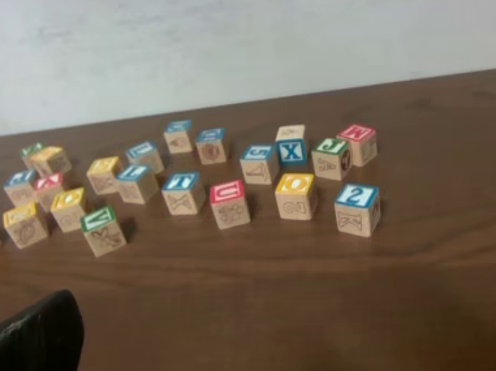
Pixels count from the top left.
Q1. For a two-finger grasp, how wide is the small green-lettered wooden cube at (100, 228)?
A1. 2.9 cm

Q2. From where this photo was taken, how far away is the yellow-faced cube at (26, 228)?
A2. 41.3 cm

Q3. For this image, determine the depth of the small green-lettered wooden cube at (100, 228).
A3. 37.7 cm

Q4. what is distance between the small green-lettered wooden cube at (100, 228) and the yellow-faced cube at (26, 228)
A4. 9.6 cm

